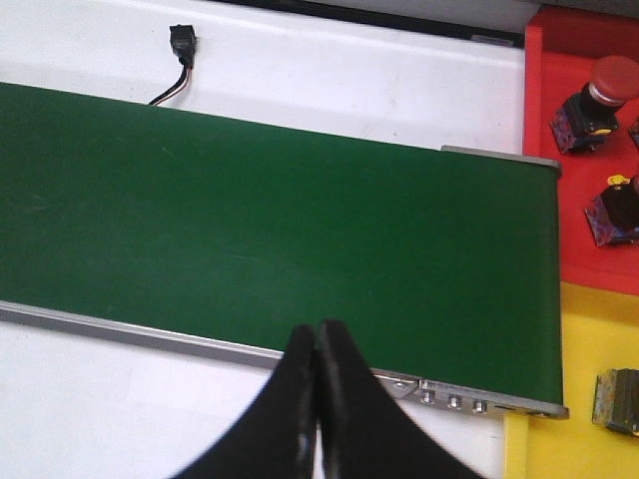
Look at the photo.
Depth check: is the spot at column 90, row 322 in front of the spot at column 104, row 118 from the camera's point of view?
yes
does the spot at column 486, row 426 exceed 480 mm in distance from the camera
no
How far does the spot at column 593, row 303 lie from the point of view of this shot?
338 mm
How distant is the spot at column 362, row 241 from the spot at column 104, row 118?
192 mm
